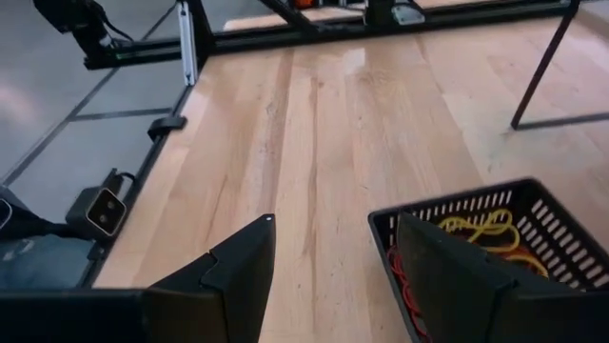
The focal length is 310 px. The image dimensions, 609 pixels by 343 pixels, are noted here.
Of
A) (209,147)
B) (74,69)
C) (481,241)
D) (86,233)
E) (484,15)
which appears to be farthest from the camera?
(74,69)

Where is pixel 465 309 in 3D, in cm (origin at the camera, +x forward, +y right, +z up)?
(6.7, 3.5, -3.0)

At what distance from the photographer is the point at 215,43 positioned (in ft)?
2.10

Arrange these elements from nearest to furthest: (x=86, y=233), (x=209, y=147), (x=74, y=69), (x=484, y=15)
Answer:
1. (x=86, y=233)
2. (x=209, y=147)
3. (x=484, y=15)
4. (x=74, y=69)

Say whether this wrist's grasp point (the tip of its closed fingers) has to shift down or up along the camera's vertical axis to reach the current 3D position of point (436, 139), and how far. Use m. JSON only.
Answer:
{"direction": "up", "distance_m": 0.061}

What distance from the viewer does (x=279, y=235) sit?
0.33 m

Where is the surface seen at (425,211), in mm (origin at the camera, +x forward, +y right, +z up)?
(273, 106, -35)

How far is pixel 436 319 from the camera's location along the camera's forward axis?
3.16 inches

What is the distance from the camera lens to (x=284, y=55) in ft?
1.99

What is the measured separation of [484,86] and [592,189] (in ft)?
0.67

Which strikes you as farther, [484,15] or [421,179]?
[484,15]

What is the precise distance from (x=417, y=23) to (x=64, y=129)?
7.914 feet

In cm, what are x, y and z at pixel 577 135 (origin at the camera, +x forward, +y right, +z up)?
(36.7, 32.7, 4.5)

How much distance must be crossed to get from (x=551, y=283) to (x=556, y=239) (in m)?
0.25

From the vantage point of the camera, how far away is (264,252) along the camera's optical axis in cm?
8.6

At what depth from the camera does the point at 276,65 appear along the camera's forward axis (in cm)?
58.3

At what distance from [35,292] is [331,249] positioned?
286 millimetres

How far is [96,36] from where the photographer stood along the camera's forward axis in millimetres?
629

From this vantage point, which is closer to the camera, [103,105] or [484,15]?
[484,15]

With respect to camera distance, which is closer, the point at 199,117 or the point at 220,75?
the point at 199,117

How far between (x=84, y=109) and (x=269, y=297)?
2597 mm

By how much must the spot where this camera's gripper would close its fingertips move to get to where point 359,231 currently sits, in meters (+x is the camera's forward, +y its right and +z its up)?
(0.210, 0.045, -0.042)

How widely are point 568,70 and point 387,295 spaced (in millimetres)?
448

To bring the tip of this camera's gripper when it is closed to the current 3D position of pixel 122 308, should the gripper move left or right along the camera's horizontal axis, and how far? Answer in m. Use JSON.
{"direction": "left", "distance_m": 0.032}

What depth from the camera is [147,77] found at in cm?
246.2

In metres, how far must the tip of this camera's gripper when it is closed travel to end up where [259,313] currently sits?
0.04

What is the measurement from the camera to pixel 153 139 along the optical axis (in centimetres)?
49.1
